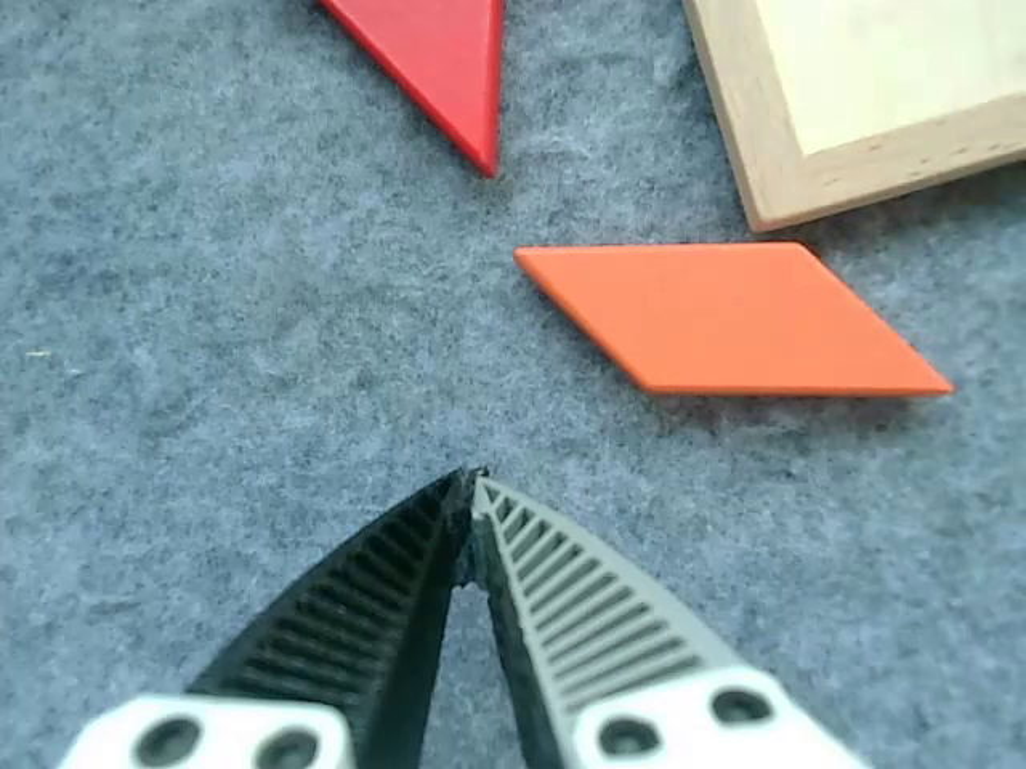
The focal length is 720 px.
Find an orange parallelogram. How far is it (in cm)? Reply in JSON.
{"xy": [730, 321], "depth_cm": 12.0}
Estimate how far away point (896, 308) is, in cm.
12.5
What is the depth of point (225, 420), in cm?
14.3
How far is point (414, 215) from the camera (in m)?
0.139
